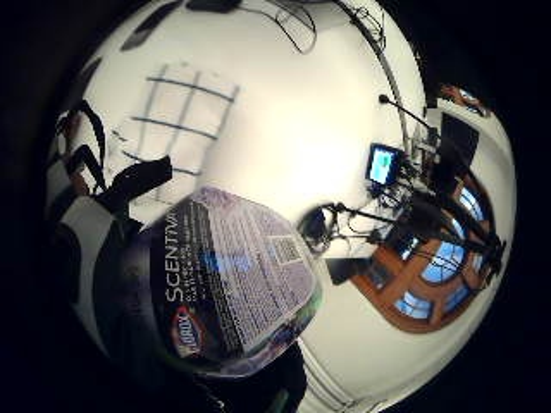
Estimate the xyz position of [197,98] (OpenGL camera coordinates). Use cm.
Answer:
(-10.9, 13.2, -12.4)

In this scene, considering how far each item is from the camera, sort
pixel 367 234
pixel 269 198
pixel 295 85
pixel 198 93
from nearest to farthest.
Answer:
pixel 198 93, pixel 295 85, pixel 269 198, pixel 367 234

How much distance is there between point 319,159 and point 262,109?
6.89 inches

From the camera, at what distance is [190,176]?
0.557ft

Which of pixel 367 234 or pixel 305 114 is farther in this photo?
pixel 367 234

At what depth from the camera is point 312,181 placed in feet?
1.067

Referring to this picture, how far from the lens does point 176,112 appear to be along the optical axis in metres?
0.119

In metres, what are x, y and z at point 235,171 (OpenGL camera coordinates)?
(-0.082, 0.051, -0.230)

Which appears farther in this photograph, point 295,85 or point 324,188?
point 324,188

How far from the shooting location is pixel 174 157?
148 mm

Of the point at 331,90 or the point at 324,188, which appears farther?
the point at 324,188

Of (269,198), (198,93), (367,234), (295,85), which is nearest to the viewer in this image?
(198,93)

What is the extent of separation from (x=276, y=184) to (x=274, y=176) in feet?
0.070

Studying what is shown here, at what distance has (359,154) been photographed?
35.3 centimetres

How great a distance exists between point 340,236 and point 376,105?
20.23 inches

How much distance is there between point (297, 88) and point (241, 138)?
0.478ft

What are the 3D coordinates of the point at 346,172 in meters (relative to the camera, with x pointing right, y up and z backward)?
(0.205, 0.079, -0.365)

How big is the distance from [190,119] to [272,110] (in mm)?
140

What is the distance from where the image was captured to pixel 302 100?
0.216 metres

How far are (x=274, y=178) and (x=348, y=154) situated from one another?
0.234 meters

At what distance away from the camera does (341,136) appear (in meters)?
0.298

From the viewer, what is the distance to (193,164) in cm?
16.2

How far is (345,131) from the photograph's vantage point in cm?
29.5
